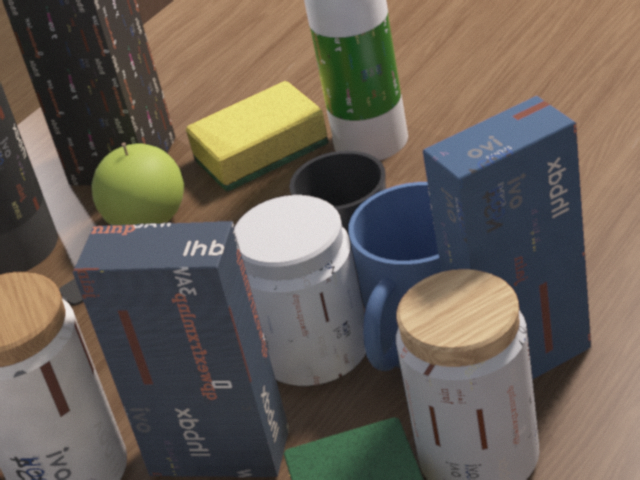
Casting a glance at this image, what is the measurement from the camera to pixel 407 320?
29.01 inches

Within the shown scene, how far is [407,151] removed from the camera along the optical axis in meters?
1.07

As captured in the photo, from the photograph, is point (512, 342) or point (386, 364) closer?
point (512, 342)

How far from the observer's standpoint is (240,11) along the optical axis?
129.8 cm

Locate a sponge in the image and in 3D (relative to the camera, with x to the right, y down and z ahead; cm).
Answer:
(257, 135), at (-4.9, -8.2, 106.7)

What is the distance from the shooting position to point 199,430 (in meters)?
0.81

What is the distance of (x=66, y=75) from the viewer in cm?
104.3

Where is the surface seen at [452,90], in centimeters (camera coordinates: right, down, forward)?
(11.0, -12.4, 112.9)

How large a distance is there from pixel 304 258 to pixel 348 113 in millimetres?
250

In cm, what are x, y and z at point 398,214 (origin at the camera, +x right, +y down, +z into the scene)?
(5.2, -1.7, 89.5)

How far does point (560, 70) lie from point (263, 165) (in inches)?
10.30

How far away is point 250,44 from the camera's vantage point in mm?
1246

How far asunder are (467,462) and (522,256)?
0.12 meters

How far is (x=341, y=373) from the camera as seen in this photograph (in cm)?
87.9

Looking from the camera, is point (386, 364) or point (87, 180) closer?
point (386, 364)

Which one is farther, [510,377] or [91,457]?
[91,457]

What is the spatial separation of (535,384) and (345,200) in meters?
0.19

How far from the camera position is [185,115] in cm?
117.1
